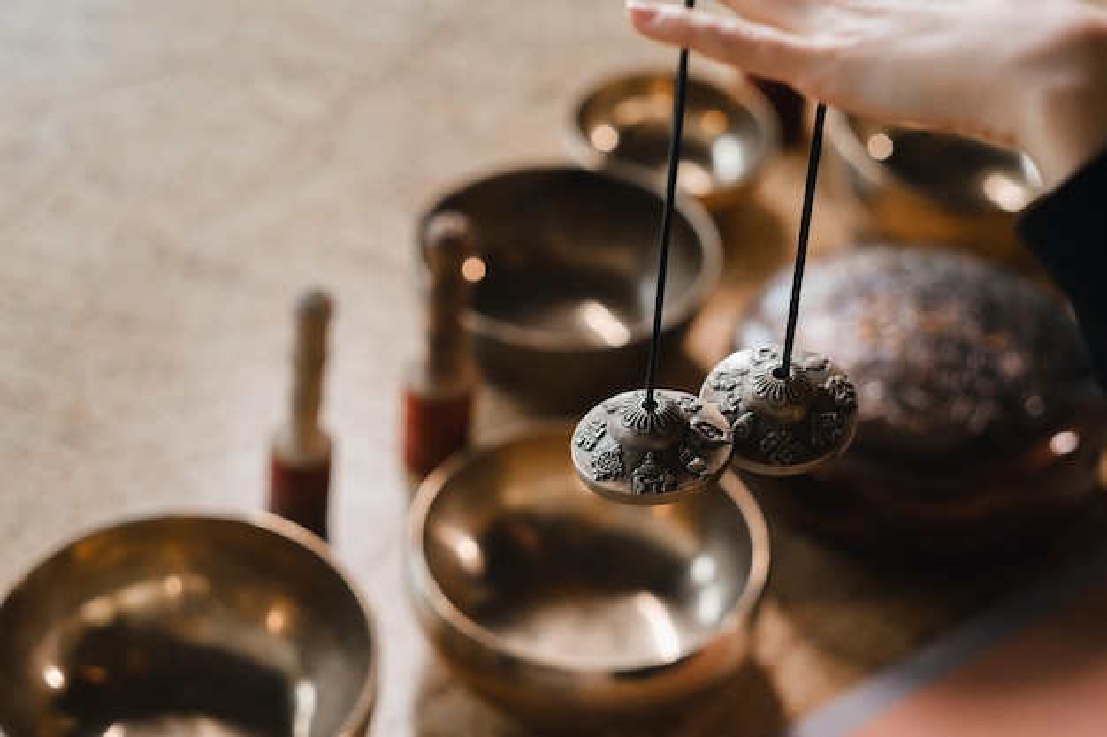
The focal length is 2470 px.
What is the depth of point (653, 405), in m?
0.93
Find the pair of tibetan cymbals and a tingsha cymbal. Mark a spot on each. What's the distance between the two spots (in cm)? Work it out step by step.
Pair of tibetan cymbals: pixel (717, 426), depth ~ 92.6 cm
Tingsha cymbal: pixel (651, 446), depth ~ 91.7 cm
Offset across the image ~ 2.6 cm
Depth offset = 92.6 - 91.7 = 0.9 cm
Distance = sqrt(offset across the image**2 + depth offset**2) = sqrt(2.6**2 + 0.9**2) = 2.8 cm
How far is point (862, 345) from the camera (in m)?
1.44
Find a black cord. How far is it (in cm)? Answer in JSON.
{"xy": [801, 244], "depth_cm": 93.4}
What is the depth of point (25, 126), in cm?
171.1
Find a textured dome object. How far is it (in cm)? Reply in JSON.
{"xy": [939, 400], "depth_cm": 141.1}
